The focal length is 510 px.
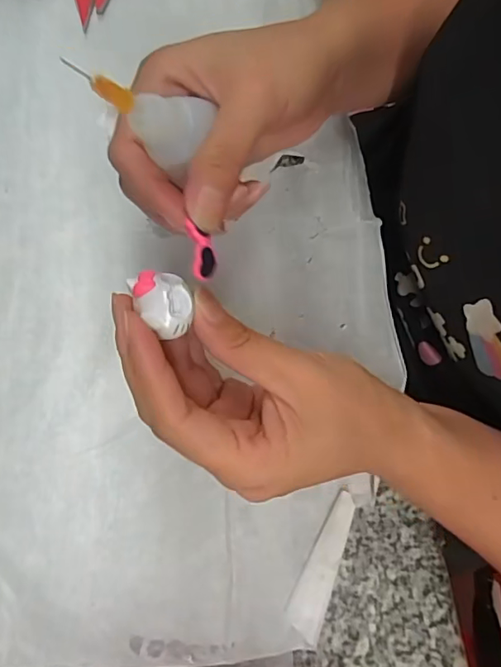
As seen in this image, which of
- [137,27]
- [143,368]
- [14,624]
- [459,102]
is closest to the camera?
[143,368]

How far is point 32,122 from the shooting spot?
0.277 m

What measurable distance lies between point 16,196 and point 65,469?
15.3 centimetres

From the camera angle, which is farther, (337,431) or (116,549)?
(116,549)

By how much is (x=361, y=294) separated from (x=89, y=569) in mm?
199

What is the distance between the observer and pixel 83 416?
10.44 inches

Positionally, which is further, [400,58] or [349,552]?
[349,552]

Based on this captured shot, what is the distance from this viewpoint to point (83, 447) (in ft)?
0.869

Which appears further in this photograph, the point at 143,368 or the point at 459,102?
the point at 459,102

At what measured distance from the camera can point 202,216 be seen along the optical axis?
17.7 cm

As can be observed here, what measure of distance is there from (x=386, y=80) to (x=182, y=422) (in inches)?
7.73

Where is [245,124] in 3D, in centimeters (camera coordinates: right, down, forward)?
(-0.2, -7.4, 17.2)

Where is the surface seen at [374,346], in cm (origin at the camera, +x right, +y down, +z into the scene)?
(6.5, 0.5, 28.3)

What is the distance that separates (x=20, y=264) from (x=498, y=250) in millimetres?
243

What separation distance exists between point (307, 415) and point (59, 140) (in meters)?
0.213

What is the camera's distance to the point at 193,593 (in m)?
0.256

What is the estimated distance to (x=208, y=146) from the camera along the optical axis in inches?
6.74

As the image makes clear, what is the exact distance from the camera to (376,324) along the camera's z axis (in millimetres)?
285

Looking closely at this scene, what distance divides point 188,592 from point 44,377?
128mm

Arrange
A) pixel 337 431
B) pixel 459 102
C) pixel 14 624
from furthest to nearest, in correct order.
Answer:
pixel 14 624
pixel 459 102
pixel 337 431

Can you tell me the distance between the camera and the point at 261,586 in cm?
26.4

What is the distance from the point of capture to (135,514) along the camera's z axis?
0.262 meters

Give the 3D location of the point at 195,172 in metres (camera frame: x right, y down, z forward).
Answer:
(-0.020, -0.057, 0.172)
